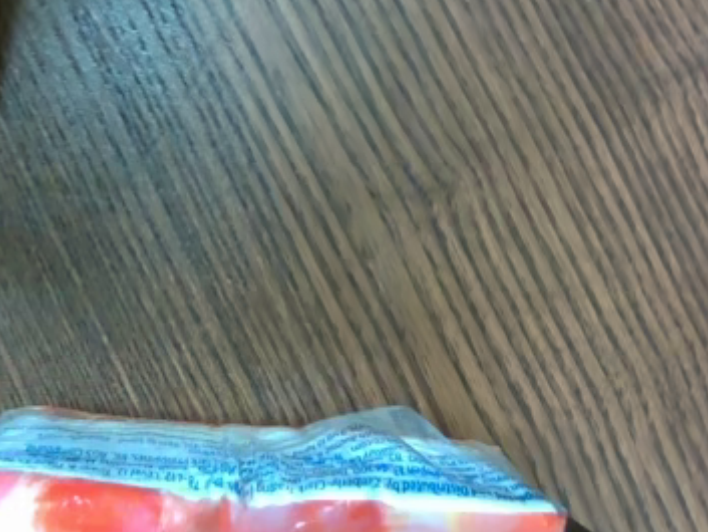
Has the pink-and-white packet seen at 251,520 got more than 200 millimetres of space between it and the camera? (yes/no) No.
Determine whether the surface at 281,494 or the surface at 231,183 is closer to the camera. The surface at 281,494.
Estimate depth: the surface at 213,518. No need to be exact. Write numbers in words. Sixty-five millimetres.
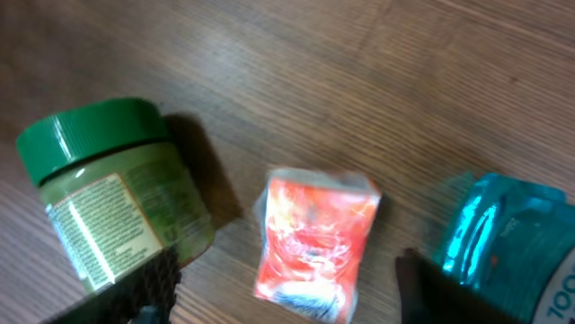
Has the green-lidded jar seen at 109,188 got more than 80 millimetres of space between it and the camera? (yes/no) Yes.
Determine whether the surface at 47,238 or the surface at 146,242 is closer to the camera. The surface at 146,242.
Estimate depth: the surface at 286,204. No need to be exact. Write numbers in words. One hundred eighteen millimetres.
